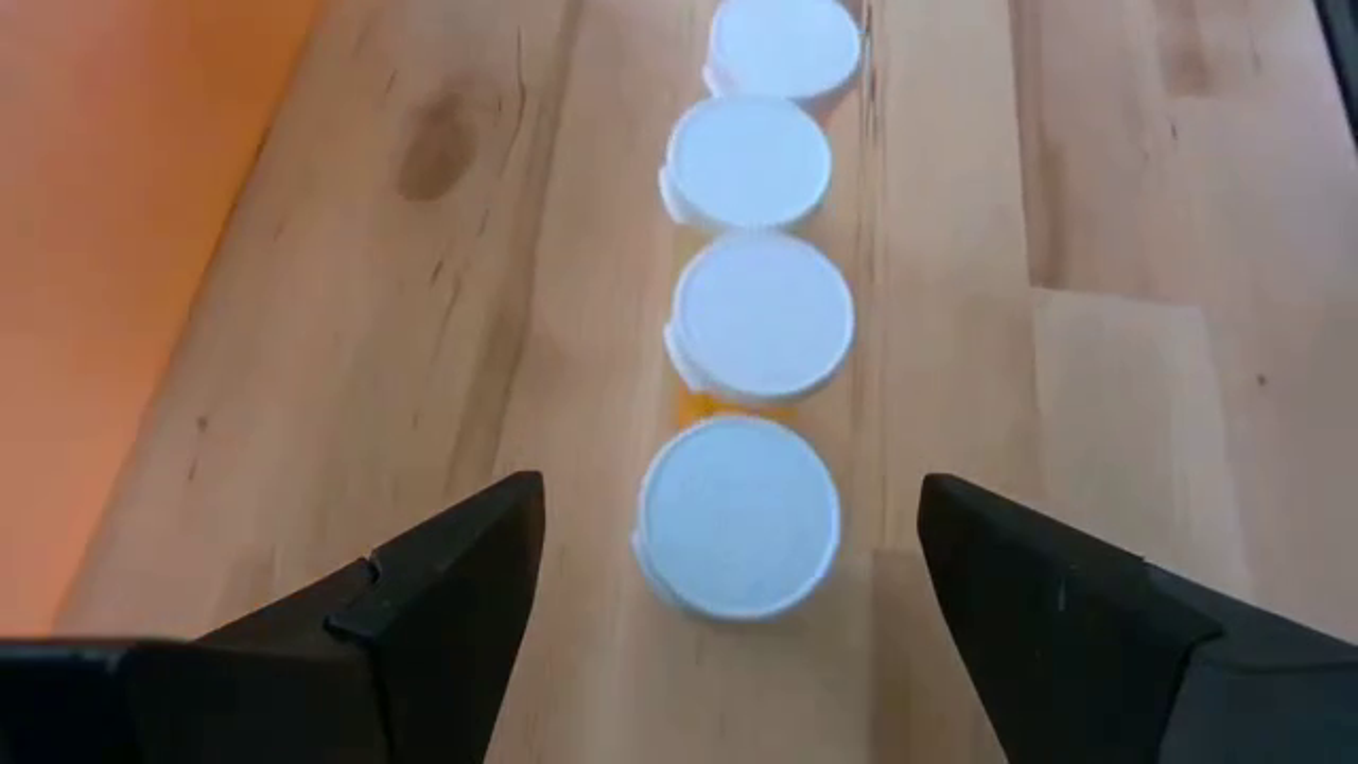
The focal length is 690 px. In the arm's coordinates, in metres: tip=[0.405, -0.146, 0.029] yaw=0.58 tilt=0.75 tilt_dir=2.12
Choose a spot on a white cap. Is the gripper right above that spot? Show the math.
White cap: pixel (737, 516)
Going straight down, the gripper lands at: (747, 507)
Offset right in the image ≈ -0.003 m
Offset up in the image ≈ -0.006 m
Image right, in the arm's axes = (cos(yaw), sin(yaw)) = (cos(0.58), sin(0.58)) = (0.836, 0.548)
Image up, in the arm's axes = (-sin(yaw), cos(yaw)) = (-0.548, 0.836)
Move = offset right × image right + offset up × image up = -0.003 × (0.836, 0.548) + (-0.006) × (-0.548, 0.836) = (0.001, -0.007) m
Target = tip + move = (0.405, -0.146) + (0.001, -0.007) = (0.406, -0.153) m
Distance to move = √(0.001² + (-0.007)²) = 0.007 m
Lined up (within 0.02 m)? 0.007 < 0.02, so yes
